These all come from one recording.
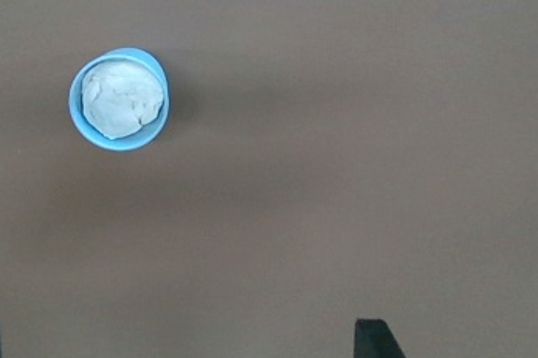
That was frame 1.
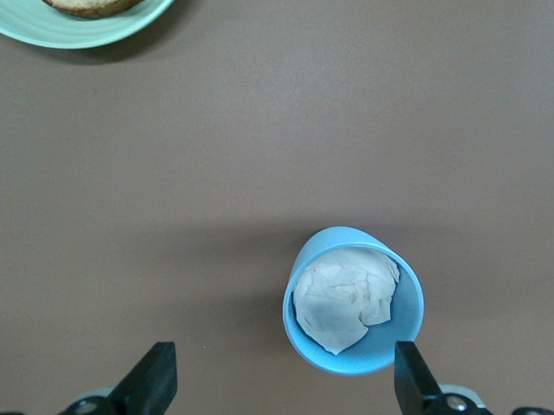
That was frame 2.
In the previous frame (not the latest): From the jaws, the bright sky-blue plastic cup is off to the left as seen in the photo.
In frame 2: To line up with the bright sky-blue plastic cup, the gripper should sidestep right.
